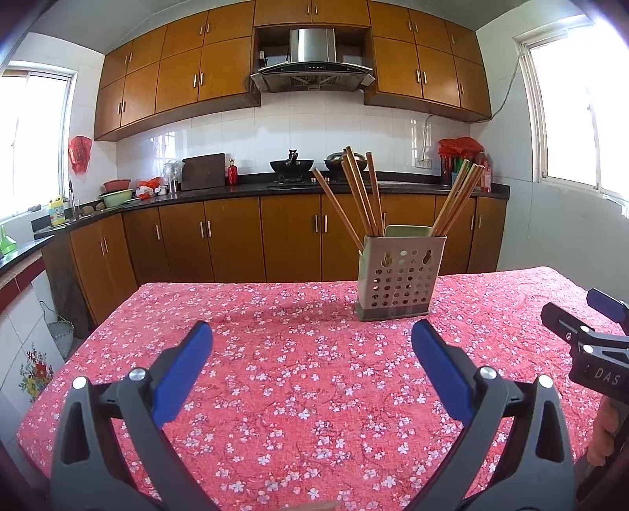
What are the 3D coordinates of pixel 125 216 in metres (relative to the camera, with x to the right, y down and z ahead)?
(-1.456, -0.311, 1.444)

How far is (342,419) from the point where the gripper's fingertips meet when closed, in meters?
0.156

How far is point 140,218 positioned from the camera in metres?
1.455

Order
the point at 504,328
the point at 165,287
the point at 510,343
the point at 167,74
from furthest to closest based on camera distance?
1. the point at 167,74
2. the point at 165,287
3. the point at 504,328
4. the point at 510,343

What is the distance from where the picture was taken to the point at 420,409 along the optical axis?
206mm

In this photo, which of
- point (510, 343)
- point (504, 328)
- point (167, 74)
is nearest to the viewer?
point (510, 343)

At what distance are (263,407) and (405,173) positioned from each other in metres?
2.165

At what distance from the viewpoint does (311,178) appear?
1.694 meters

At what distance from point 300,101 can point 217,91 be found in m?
0.710

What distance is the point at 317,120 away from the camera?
181.0 cm

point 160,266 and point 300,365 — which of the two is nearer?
point 300,365

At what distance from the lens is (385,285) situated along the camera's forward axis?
1.178 feet

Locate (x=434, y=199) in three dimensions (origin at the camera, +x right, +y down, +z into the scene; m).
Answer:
(0.838, -0.398, 1.489)

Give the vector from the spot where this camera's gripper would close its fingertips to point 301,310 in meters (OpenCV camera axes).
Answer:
(-0.020, 0.058, 0.282)

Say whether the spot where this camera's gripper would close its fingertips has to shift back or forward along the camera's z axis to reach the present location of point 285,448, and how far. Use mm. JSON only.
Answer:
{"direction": "forward", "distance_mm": 43}

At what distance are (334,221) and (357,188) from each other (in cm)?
124.8

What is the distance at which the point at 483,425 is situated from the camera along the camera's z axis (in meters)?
0.042

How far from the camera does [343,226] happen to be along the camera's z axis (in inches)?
60.53

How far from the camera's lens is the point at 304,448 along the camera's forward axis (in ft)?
0.571

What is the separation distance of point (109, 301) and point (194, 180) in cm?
123.0

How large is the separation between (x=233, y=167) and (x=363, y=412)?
6.538 ft

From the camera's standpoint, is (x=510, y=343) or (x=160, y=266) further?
(x=160, y=266)

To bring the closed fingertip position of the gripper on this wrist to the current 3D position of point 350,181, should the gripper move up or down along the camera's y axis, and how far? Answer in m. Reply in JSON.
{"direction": "up", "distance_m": 0.126}

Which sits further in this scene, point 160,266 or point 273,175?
point 273,175

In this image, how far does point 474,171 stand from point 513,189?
73.01 inches

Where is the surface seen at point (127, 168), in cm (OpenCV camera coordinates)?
(-193.4, -91.5, 183.8)

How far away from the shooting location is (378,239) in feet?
1.071
